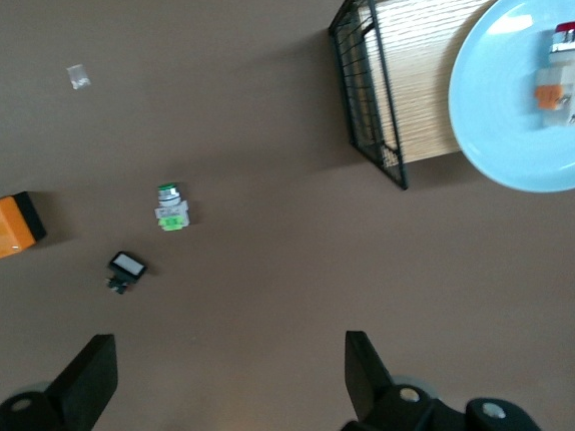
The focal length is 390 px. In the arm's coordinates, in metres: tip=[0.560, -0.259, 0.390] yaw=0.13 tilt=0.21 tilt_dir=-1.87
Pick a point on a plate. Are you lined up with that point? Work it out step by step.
Plate: pixel (495, 120)
Spot straight below the gripper: (274, 160)
Offset right in the picture ≈ 0.211 m
Offset up in the picture ≈ 0.069 m
Picture right, in the arm's axes = (cos(yaw), sin(yaw)) = (cos(0.13), sin(0.13)) = (0.992, 0.130)
Picture up, in the arm's axes = (-sin(yaw), cos(yaw)) = (-0.130, 0.992)
Move = offset right × picture right + offset up × picture up = 0.211 × (0.992, 0.130) + 0.069 × (-0.130, 0.992) = (0.200, 0.096) m
New position = tip + move = (0.560, -0.259) + (0.200, 0.096) = (0.760, -0.163) m
Length of the move = √(0.200² + 0.096²) = 0.222 m
Lined up (within 0.02 m)? 0.222 ≥ 0.02, so no
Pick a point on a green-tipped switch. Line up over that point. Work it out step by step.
Green-tipped switch: pixel (171, 206)
Spot straight below the gripper: (274, 160)
Offset right in the picture ≈ -0.145 m
Offset up in the picture ≈ -0.060 m
Picture right, in the arm's axes = (cos(yaw), sin(yaw)) = (cos(0.13), sin(0.13)) = (0.992, 0.130)
Picture up, in the arm's axes = (-sin(yaw), cos(yaw)) = (-0.130, 0.992)
Move = offset right × picture right + offset up × picture up = -0.145 × (0.992, 0.130) + (-0.060) × (-0.130, 0.992) = (-0.136, -0.078) m
New position = tip + move = (0.560, -0.259) + (-0.136, -0.078) = (0.424, -0.337) m
Length of the move = √((-0.136)² + (-0.078)²) = 0.157 m
Already lined up (within 0.02 m)? 0.157 ≥ 0.02, so no
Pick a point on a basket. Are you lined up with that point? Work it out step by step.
Basket: pixel (375, 120)
Spot straight below the gripper: (274, 160)
Offset right in the picture ≈ 0.101 m
Offset up in the picture ≈ 0.070 m
Picture right, in the arm's axes = (cos(yaw), sin(yaw)) = (cos(0.13), sin(0.13)) = (0.992, 0.130)
Picture up, in the arm's axes = (-sin(yaw), cos(yaw)) = (-0.130, 0.992)
Move = offset right × picture right + offset up × picture up = 0.101 × (0.992, 0.130) + 0.070 × (-0.130, 0.992) = (0.091, 0.083) m
New position = tip + move = (0.560, -0.259) + (0.091, 0.083) = (0.651, -0.176) m
Length of the move = √(0.091² + 0.083²) = 0.123 m
Lined up (within 0.02 m)? 0.123 ≥ 0.02, so no
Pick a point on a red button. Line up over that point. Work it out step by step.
Red button: pixel (555, 64)
Spot straight below the gripper: (274, 160)
Offset right in the picture ≈ 0.246 m
Offset up in the picture ≈ 0.116 m
Picture right, in the arm's axes = (cos(yaw), sin(yaw)) = (cos(0.13), sin(0.13)) = (0.992, 0.130)
Picture up, in the arm's axes = (-sin(yaw), cos(yaw)) = (-0.130, 0.992)
Move = offset right × picture right + offset up × picture up = 0.246 × (0.992, 0.130) + 0.116 × (-0.130, 0.992) = (0.229, 0.147) m
New position = tip + move = (0.560, -0.259) + (0.229, 0.147) = (0.789, -0.112) m
Length of the move = √(0.229² + 0.147²) = 0.272 m
Already lined up (within 0.02 m)? 0.272 ≥ 0.02, so no
